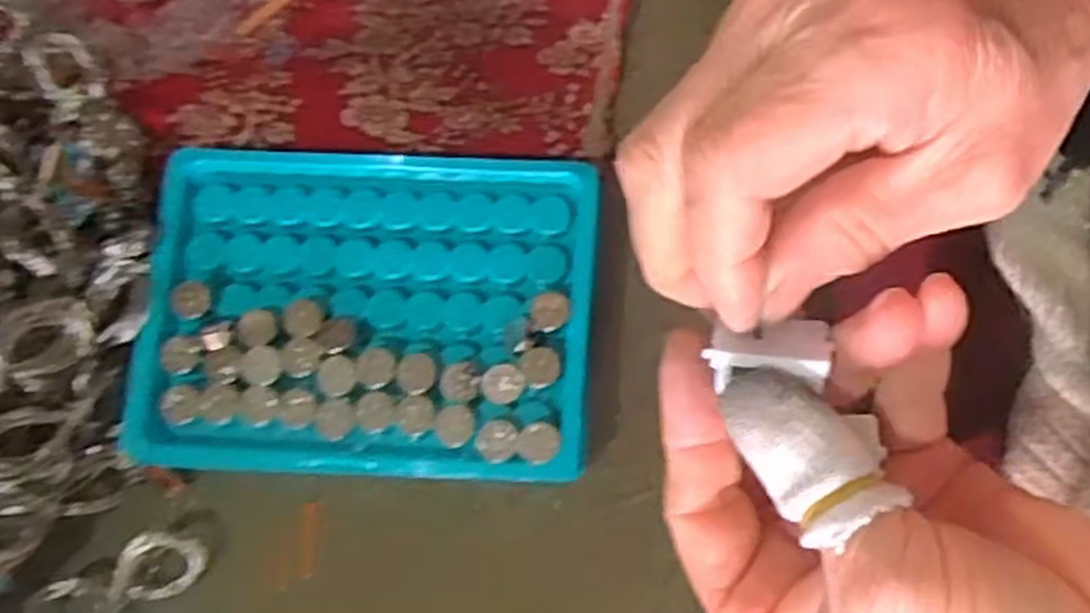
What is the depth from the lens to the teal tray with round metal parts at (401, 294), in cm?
27.9
